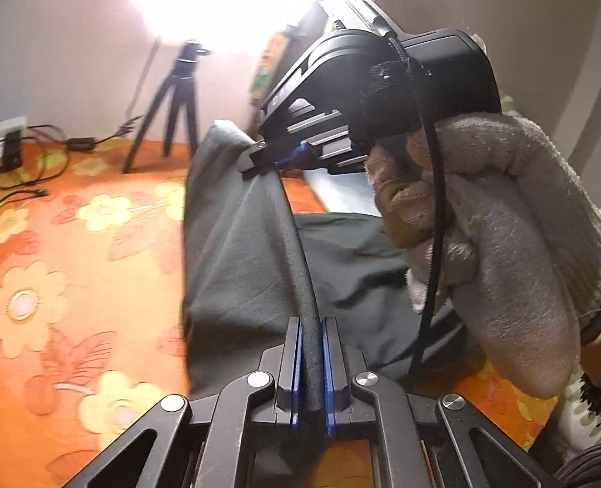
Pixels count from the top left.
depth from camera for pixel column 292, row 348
Approx. 9.8 cm
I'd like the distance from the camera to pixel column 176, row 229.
Approx. 30.7 cm
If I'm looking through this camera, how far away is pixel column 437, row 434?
Approx. 5.8 cm
